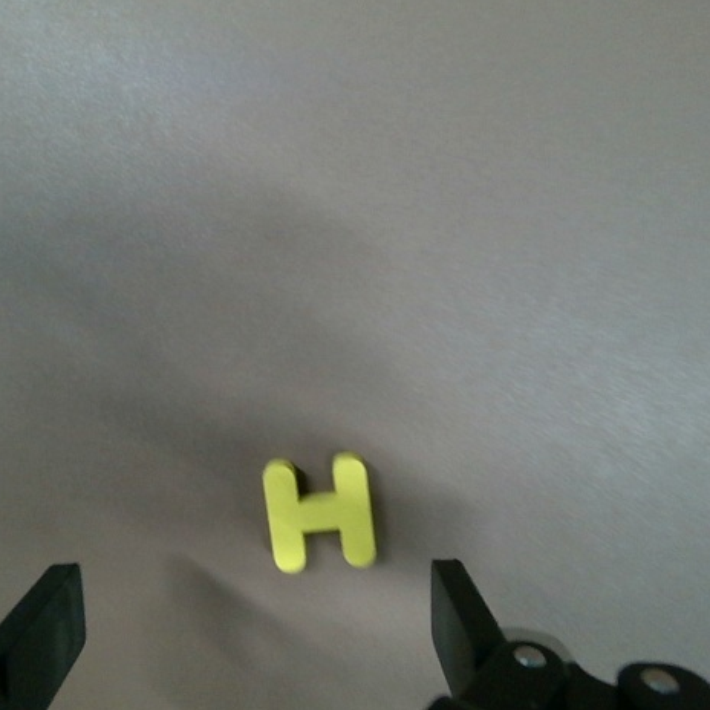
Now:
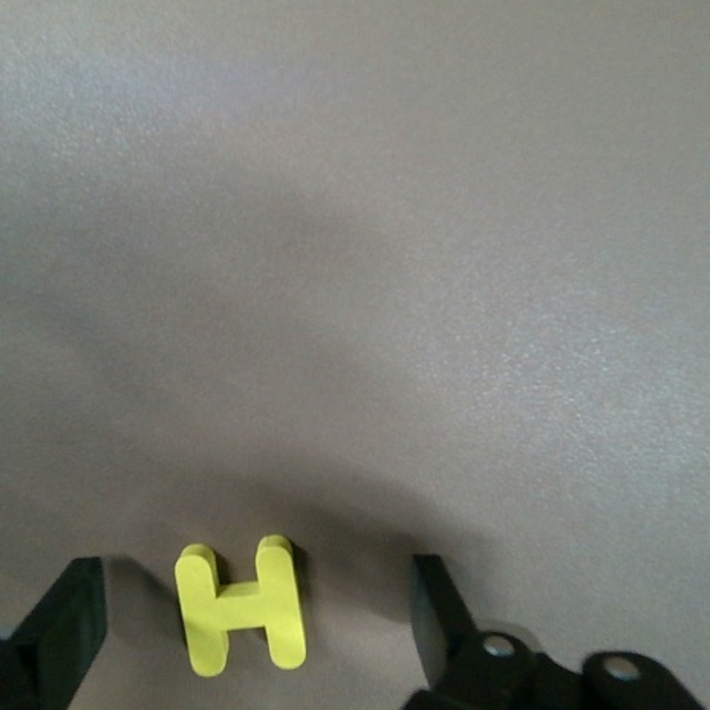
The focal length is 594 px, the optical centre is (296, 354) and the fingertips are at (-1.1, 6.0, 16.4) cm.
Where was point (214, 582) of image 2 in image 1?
[297, 489]
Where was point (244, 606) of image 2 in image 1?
[321, 511]
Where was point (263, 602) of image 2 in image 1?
[339, 507]
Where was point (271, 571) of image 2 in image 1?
[347, 481]
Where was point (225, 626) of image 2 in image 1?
[305, 528]
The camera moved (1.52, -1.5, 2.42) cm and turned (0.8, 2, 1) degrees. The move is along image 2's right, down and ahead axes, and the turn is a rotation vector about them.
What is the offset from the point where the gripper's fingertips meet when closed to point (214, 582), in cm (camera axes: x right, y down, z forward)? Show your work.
Match in image 1: (297, 489)
Lens distortion: small
With the camera's turn undone = (297, 489) rotated by (-0.8, -2, -1) degrees = (279, 498)
Shift in y = 498 − 582 = -84 px
Pixels from centre = 498 − 354 = 144 px
Depth = (focal length × move down − pixels from centre × move ahead) ÷ shift = (594 × (-1.5) − 144 × 2.42) ÷ (-84) = (-891 − 348.48) ÷ (-84) = -1239.48 ÷ (-84) = 14.8 cm
Right of the camera = (x − centre x) × depth ÷ focal length = (214 − 296) × 14.8 ÷ 594 = -2.0 cm
Down from the camera = (y − centre y) × depth ÷ focal length = (582 − 354) × 14.8 ÷ 594 = 5.7 cm
From the fingertips = (right, down, depth) − fingertips = (-2.0, 5.7, 14.8) − (-1.1, 6.0, 16.4) = (-0.9, -0.3, -1.6) cm
Between the fingers? yes
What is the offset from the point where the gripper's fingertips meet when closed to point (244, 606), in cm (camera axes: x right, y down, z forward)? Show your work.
Match in image 1: (321, 511)
Lens distortion: small
With the camera's turn undone = (321, 511) rotated by (-0.8, -2, -1) degrees = (303, 519)
Shift in y = 519 − 606 = -87 px
Pixels from centre = 519 − 354 = 165 px
Depth = (focal length × move down − pixels from centre × move ahead) ÷ shift = (594 × (-1.5) − 165 × 2.42) ÷ (-87) = (-891 − 399.3) ÷ (-87) = -1290.3 ÷ (-87) = 14.8 cm
Right of the camera = (x − centre x) × depth ÷ focal length = (244 − 296) × 14.8 ÷ 594 = -1.3 cm
Down from the camera = (y − centre y) × depth ÷ focal length = (606 − 354) × 14.8 ÷ 594 = 6.3 cm
From the fingertips = (right, down, depth) − fingertips = (-1.3, 6.3, 14.8) − (-1.1, 6.0, 16.4) = (-0.2, 0.3, -1.6) cm
Between the fingers? yes
